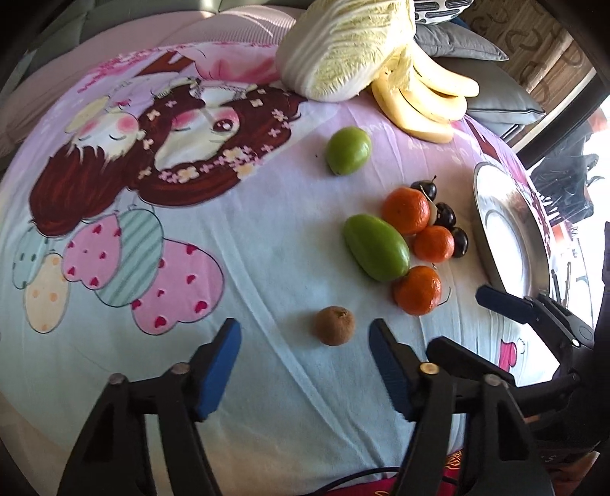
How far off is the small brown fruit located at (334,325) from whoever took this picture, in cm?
13.3
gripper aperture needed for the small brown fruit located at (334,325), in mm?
26
